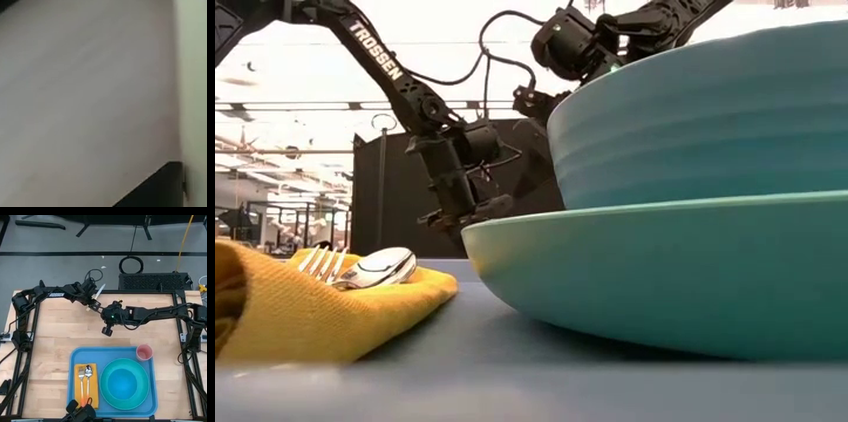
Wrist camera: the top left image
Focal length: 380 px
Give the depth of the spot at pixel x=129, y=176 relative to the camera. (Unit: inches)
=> 4.7 inches
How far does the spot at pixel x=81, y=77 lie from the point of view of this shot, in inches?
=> 4.8 inches
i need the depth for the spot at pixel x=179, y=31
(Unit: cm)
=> 11.2 centimetres
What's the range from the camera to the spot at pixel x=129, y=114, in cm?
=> 12.0 centimetres
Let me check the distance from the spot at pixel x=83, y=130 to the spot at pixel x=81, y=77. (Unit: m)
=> 0.016 metres
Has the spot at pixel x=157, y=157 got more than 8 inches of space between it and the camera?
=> No
